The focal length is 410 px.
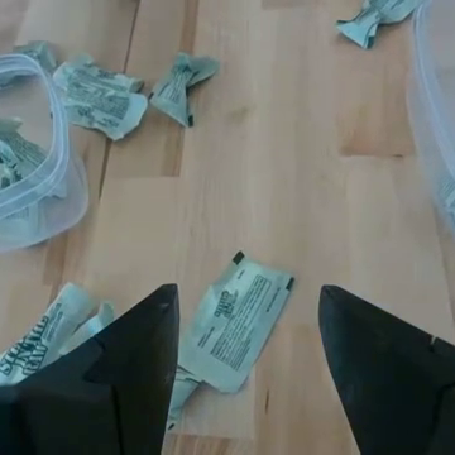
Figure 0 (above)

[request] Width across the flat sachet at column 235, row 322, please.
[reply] Around 3.5 cm
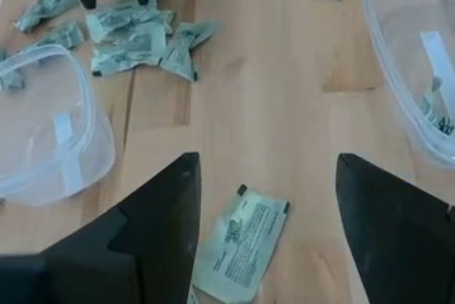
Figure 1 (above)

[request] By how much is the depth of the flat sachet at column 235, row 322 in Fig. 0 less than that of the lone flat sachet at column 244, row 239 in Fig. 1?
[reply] 3.5 cm
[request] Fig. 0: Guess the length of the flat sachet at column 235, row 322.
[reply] Around 5.9 cm
